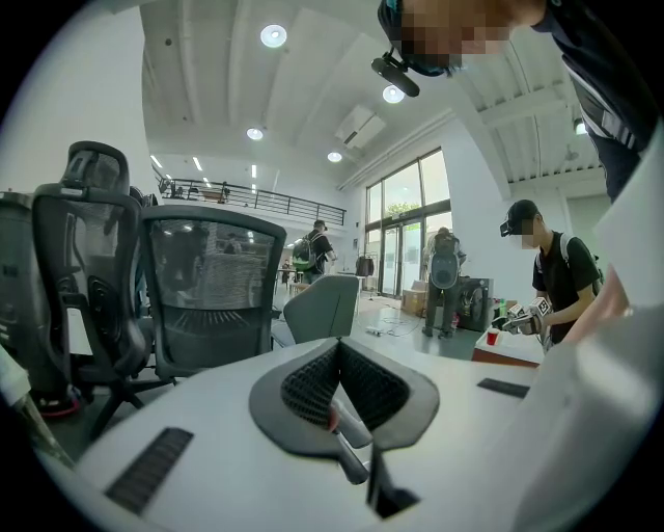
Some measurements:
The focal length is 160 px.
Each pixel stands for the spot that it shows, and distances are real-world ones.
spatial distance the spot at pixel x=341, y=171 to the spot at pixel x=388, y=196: 2.38 m
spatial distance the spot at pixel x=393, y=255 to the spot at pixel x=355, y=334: 3.39 m
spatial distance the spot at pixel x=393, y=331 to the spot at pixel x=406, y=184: 4.39 m
